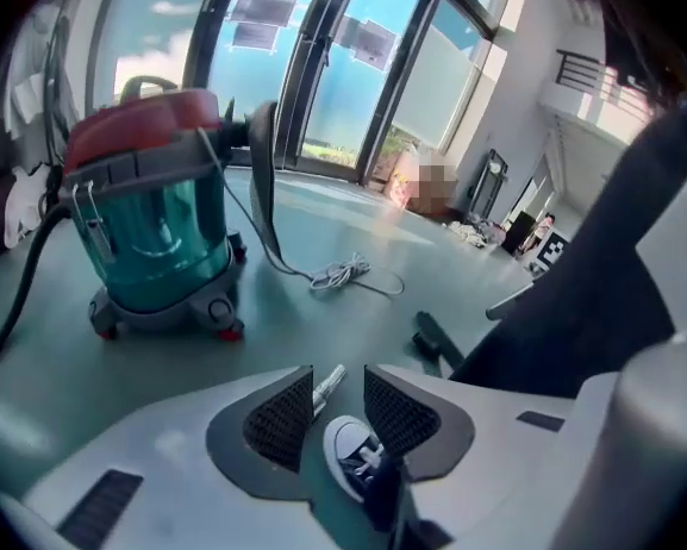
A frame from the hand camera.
farther object (the spot at pixel <288, 129> | the spot at pixel <248, 258>): the spot at pixel <288, 129>
3D distance between the spot at pixel <407, 285> and the spot at pixel <383, 195>: 1383 millimeters
spatial distance the spot at pixel <437, 179> to the spot at pixel <275, 351>: 1868 millimeters
